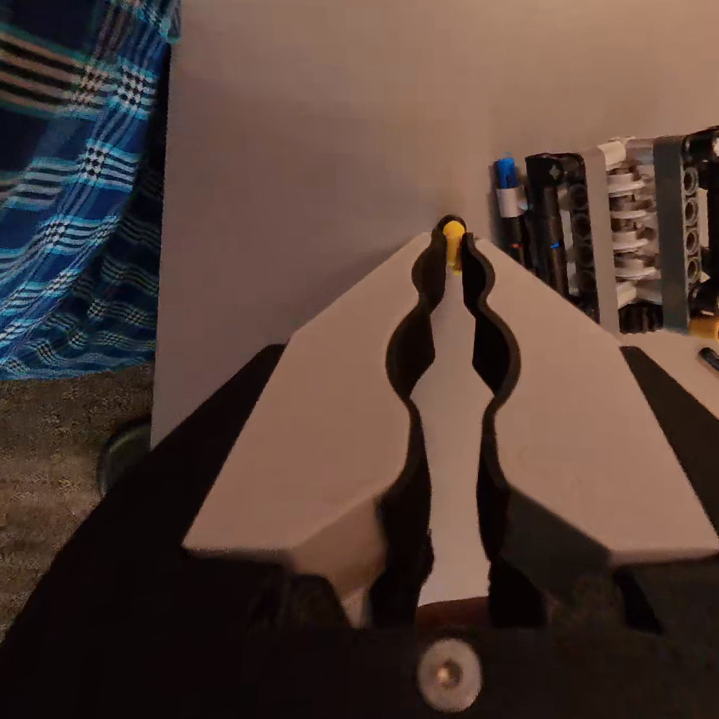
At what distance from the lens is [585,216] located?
135 millimetres

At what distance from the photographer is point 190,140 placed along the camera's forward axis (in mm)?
145

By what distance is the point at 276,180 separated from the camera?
0.150 meters

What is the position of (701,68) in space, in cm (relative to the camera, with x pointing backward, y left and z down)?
(-13.6, -9.8, -8.4)

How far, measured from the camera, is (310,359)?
9.5 centimetres

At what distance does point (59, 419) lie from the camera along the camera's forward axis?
1059 mm

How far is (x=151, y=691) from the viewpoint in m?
0.056

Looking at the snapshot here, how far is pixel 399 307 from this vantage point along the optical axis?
103mm

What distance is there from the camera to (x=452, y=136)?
0.475ft

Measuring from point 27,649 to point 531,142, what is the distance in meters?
0.144

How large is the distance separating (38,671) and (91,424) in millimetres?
1083

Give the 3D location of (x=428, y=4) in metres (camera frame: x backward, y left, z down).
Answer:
(-0.131, -0.018, -0.091)

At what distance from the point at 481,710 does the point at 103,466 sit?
108.8 centimetres

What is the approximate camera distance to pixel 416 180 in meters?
0.150

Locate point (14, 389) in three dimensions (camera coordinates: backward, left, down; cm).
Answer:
(-104.0, 54.8, 3.5)
